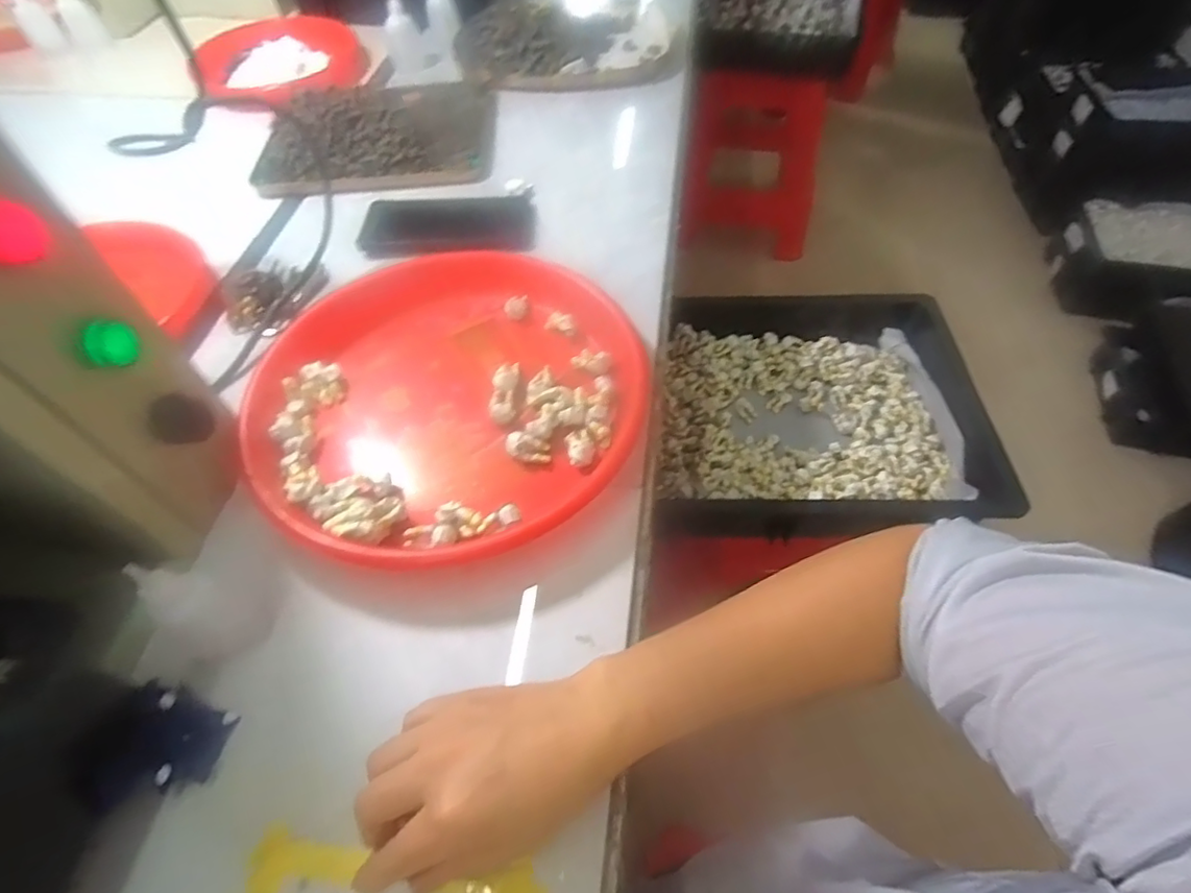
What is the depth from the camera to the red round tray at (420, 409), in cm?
46.2
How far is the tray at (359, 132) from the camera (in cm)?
69.0
